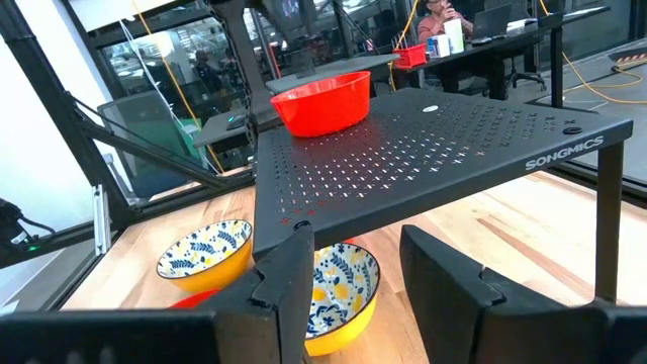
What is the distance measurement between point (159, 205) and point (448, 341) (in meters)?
0.816

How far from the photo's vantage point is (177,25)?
3041mm

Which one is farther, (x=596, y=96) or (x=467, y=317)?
(x=596, y=96)

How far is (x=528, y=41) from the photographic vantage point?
7.558 ft

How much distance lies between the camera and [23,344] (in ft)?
0.123

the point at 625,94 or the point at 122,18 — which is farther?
the point at 122,18

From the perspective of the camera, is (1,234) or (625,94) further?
(625,94)

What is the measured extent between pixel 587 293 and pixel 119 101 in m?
3.060

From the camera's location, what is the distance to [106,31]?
299.4cm

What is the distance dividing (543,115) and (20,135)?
106.06 inches

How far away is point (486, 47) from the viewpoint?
2.183 meters

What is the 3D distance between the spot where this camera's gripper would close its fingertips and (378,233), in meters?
0.339

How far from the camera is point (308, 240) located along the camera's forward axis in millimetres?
94

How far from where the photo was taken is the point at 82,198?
2273 millimetres

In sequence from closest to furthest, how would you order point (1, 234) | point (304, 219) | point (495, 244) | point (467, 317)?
point (467, 317)
point (304, 219)
point (495, 244)
point (1, 234)

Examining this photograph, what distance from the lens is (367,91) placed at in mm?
373

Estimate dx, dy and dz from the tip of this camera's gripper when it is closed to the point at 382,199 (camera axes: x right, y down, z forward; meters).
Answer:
(0.022, -0.009, 0.081)

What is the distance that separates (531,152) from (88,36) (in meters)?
3.851

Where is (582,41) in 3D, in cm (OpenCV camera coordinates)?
(263.5, -144.3, 333.3)

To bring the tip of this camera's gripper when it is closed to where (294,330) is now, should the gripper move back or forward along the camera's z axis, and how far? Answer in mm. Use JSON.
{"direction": "back", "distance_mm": 33}

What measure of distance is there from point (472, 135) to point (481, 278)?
191 mm

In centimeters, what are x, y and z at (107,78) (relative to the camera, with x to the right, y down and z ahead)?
(-206.5, -98.8, 308.0)

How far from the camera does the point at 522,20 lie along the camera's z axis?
2345 mm

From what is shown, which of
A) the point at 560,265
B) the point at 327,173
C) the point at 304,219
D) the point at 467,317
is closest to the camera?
the point at 467,317

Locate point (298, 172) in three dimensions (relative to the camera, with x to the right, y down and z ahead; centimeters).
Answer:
(-2.2, -0.8, 27.0)

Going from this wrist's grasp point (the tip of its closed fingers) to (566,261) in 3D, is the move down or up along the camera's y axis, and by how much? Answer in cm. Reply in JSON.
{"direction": "down", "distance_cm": 5.5}

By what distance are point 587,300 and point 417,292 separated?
0.258 meters
